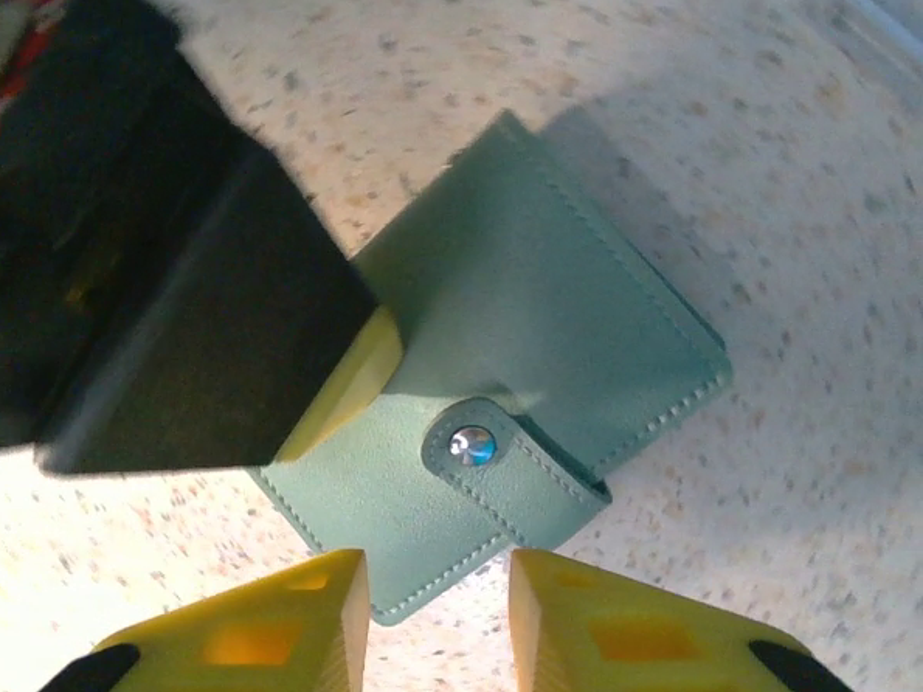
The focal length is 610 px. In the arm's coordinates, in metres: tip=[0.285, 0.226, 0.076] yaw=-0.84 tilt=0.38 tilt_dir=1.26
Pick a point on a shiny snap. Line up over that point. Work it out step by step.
Shiny snap: at (469, 446)
Going straight down, the gripper lands at: (476, 483)
Offset right in the image ≈ -0.001 m
Offset up in the image ≈ 0.009 m
Image right, in the arm's axes = (cos(yaw), sin(yaw)) = (cos(-0.84), sin(-0.84)) = (0.667, -0.745)
Image up, in the arm's axes = (-sin(yaw), cos(yaw)) = (0.745, 0.667)
Move = offset right * image right + offset up * image up = -0.001 * (0.667, -0.745) + 0.009 * (0.745, 0.667) = (0.006, 0.007) m
New position = tip + move = (0.285, 0.226) + (0.006, 0.007) = (0.291, 0.233) m
Distance to move = sqrt(0.006^2 + 0.007^2) = 0.009 m
Lined up to begin with (within 0.02 m)? 0.009 < 0.02, so yes
